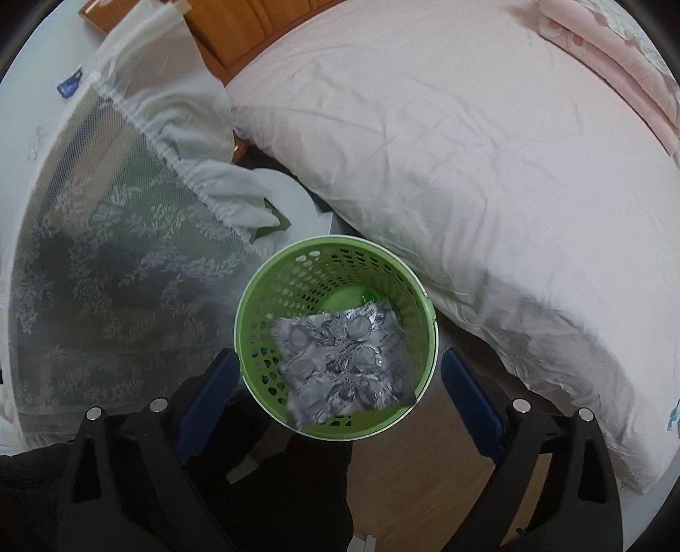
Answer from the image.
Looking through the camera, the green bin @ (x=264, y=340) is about 39.3 cm away.
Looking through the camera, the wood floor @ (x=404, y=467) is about 75.8 cm away.
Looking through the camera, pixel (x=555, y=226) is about 29.2 cm away.
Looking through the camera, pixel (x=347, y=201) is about 41.0 cm away.
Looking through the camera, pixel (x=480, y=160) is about 33.4 cm away.
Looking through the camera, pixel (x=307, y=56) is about 43.6 cm away.
